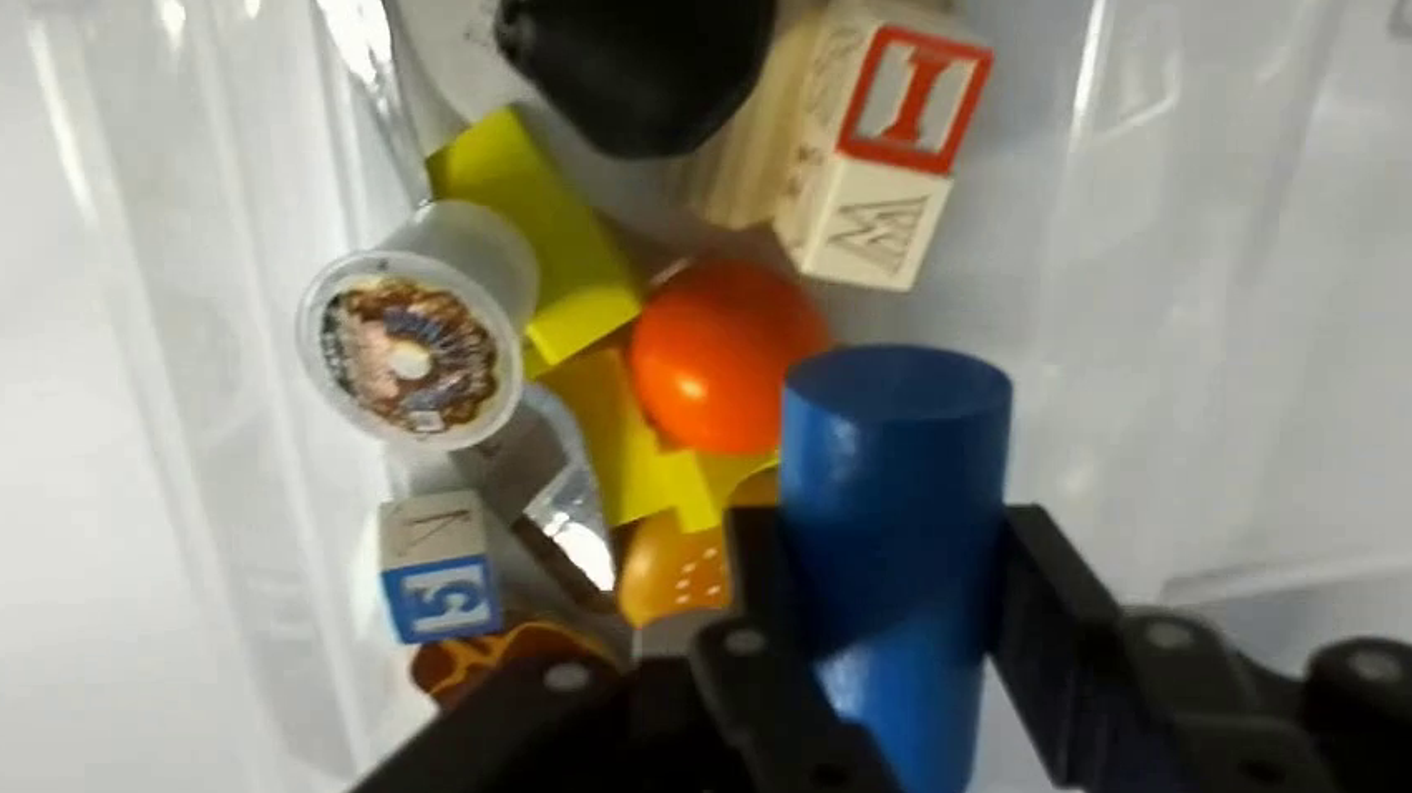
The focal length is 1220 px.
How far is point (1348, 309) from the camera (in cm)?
38.4
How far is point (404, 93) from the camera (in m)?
0.289
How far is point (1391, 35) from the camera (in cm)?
33.3
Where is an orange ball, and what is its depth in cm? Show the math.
Position in the image: (724, 329)
Endpoints: (675, 442), (766, 269)
Apparent size = sqrt((766 - 675)**2 + (442 - 269)**2) = 195 px
True size ~ 5.1 cm
Distance = focal length * true size / apparent size = 1220 * 5.1 / 195 = 31.9 cm
